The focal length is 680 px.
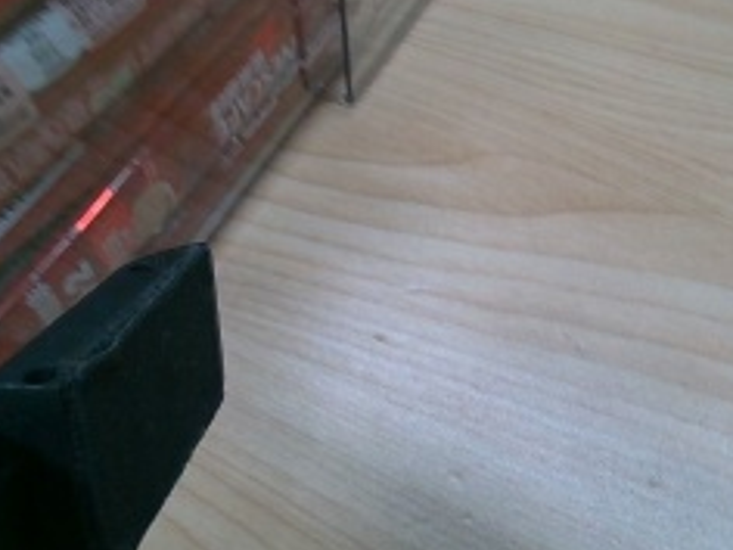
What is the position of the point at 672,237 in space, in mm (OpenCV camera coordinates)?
(83, -10, 176)

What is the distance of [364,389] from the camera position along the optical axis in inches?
6.12

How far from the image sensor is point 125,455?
72 millimetres

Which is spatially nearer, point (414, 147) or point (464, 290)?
point (464, 290)

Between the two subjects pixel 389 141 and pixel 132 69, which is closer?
pixel 132 69

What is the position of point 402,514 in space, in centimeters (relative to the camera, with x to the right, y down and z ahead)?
(0.8, 4.9, 13.9)

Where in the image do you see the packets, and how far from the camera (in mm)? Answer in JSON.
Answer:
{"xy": [10, 88], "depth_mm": 110}

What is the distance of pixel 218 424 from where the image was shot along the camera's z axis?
0.153m

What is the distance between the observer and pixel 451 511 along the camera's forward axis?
139 millimetres

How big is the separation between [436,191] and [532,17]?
0.092m

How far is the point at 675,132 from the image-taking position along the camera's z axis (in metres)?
0.199

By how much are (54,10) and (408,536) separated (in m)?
0.114

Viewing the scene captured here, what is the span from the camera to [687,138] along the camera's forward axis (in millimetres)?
197

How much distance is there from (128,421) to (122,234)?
0.082 metres

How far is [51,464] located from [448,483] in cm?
9.3

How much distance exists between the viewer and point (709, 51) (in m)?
0.221

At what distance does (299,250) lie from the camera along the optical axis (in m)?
0.179

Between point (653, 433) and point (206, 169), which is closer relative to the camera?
point (653, 433)
